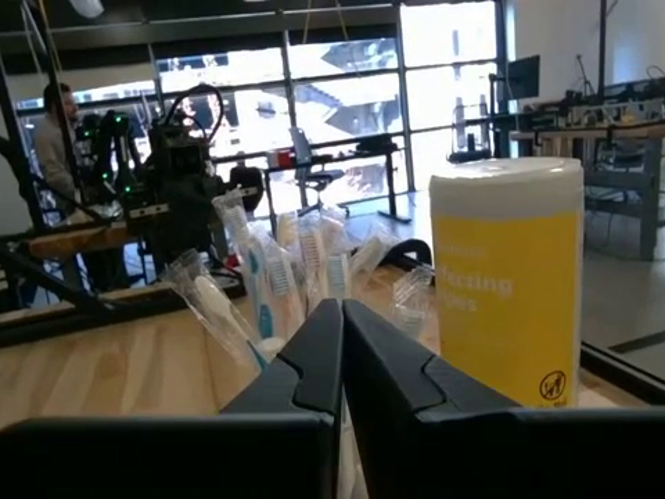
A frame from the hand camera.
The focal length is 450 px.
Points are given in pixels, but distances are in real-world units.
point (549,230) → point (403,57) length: 16 feet
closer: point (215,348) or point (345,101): point (215,348)
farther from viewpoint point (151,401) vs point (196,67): point (196,67)
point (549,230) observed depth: 1 foot
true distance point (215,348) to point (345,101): 14 feet
